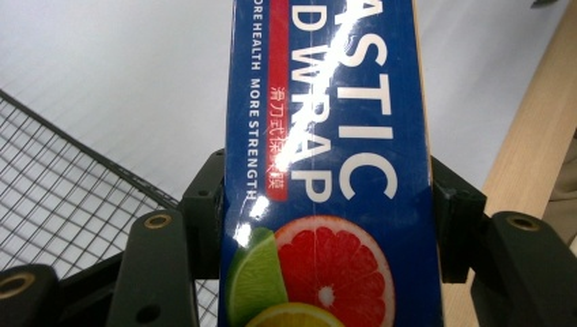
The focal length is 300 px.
Prompt: Which is nearest the camera out of the spot at x=248, y=68 and the spot at x=83, y=206?
Response: The spot at x=248, y=68

Prompt: Say which is more distant from the camera: the spot at x=562, y=119 or the spot at x=119, y=240.
Response: The spot at x=562, y=119

Prompt: what depth is the spot at x=85, y=61 at
A rough figure will do.
Response: About 10 inches

Prompt: Report the depth value at the spot at x=434, y=112. A rough figure will do.
Response: About 11 inches

Prompt: How far from the spot at x=119, y=240 is the spot at x=248, y=68? A rough figure will do.
Response: About 9 inches

